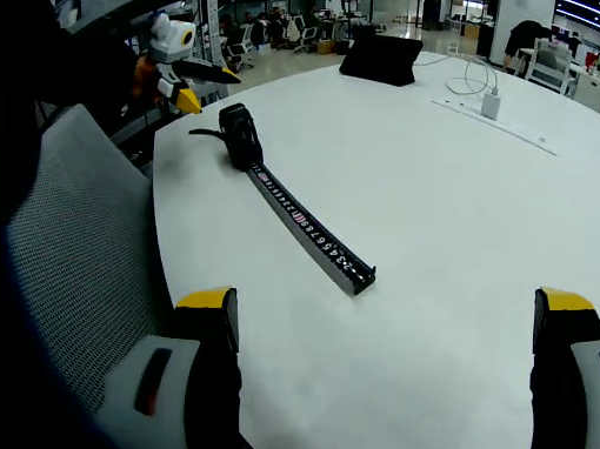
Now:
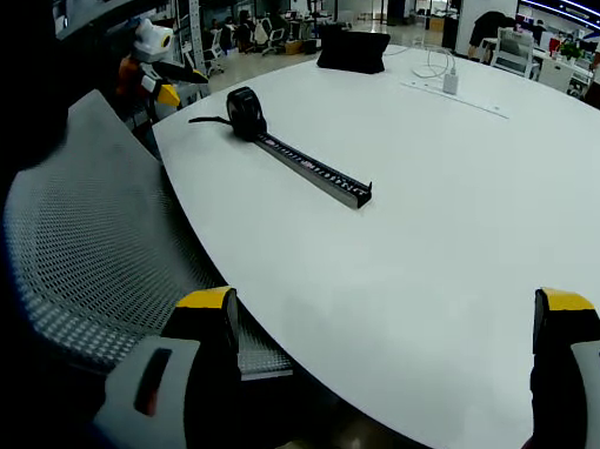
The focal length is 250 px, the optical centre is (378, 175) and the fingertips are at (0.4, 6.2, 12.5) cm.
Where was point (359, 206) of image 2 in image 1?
[356, 292]
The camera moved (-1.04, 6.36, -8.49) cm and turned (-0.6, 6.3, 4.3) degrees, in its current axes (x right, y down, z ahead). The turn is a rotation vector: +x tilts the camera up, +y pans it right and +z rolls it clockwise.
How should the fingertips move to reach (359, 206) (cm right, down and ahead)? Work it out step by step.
Same point in image 1: (356, 292)
Lens distortion: too large to triangulate
Depth by eye ≈ 28.0 cm
Right of the camera = (x − centre x) × depth / focal length = (359 − 378) × 28.0 / 250 = -2.1 cm
Down from the camera = (y − centre y) × depth / focal length = (206 − 175) × 28.0 / 250 = 3.5 cm
Offset = (right, down, depth) − fingertips = (-2.1, 3.5, 28.0) − (0.4, 6.2, 12.5) = (-2.5, -2.7, 15.5) cm
Between the fingers? no
